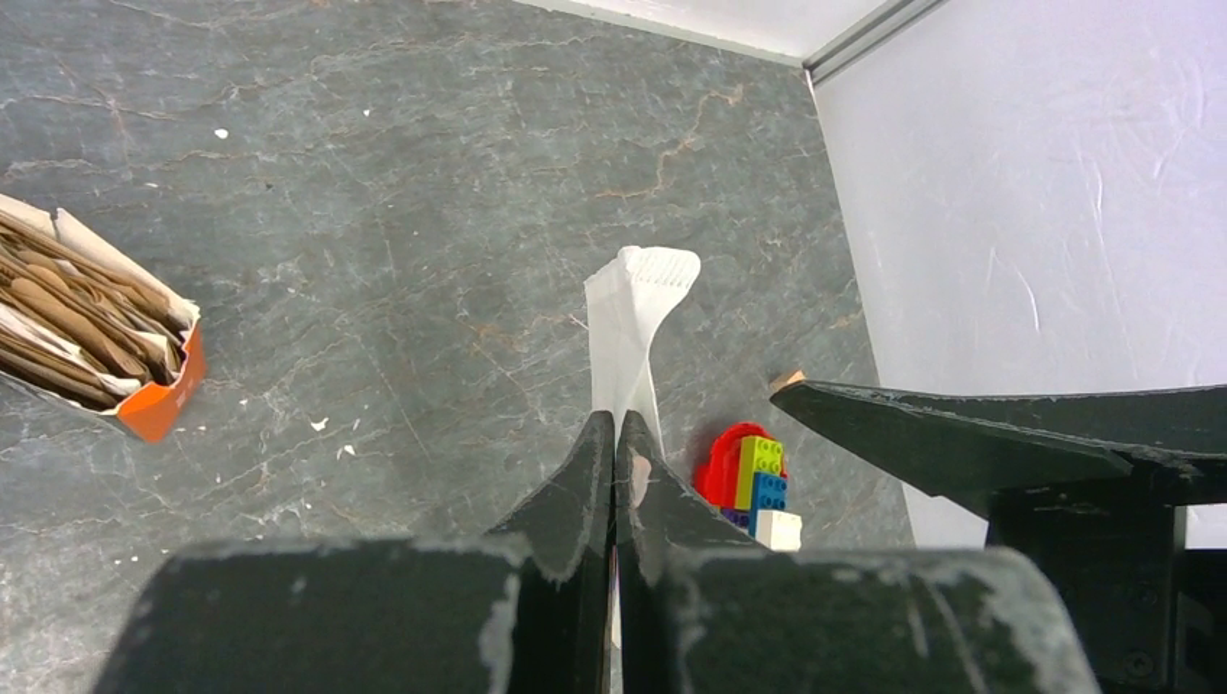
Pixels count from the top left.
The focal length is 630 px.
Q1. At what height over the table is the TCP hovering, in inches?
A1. 12.9 inches

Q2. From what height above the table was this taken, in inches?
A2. 17.9 inches

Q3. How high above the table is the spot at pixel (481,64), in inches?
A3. 0.0 inches

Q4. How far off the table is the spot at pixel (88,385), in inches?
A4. 4.8 inches

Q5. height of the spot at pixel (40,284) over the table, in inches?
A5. 5.1 inches

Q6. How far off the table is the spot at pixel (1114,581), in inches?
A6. 15.2 inches

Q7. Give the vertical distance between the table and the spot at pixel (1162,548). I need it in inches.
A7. 15.6 inches

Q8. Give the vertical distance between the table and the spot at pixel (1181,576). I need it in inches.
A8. 15.6 inches

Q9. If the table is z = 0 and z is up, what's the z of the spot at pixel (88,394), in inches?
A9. 4.8 inches

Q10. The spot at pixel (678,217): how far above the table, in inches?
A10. 0.0 inches

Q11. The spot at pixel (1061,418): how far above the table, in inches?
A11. 15.3 inches

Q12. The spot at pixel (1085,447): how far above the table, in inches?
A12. 15.5 inches

